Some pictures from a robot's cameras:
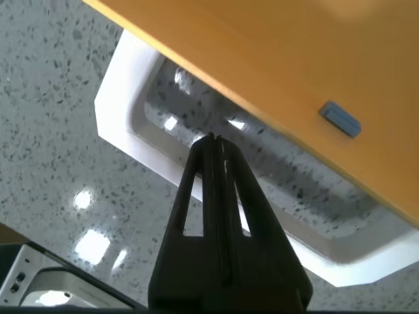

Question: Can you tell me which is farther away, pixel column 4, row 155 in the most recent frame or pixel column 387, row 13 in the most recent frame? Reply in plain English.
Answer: I think pixel column 4, row 155 in the most recent frame.

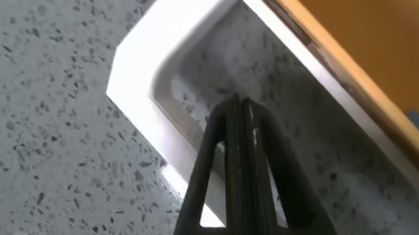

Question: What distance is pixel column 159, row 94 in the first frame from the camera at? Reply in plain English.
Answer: The camera is 142 mm from pixel column 159, row 94 in the first frame.

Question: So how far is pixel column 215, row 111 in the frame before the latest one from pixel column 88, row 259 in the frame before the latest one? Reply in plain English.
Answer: About 163 mm.

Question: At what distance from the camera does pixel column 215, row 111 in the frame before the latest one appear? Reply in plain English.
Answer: I'd estimate 142 mm.

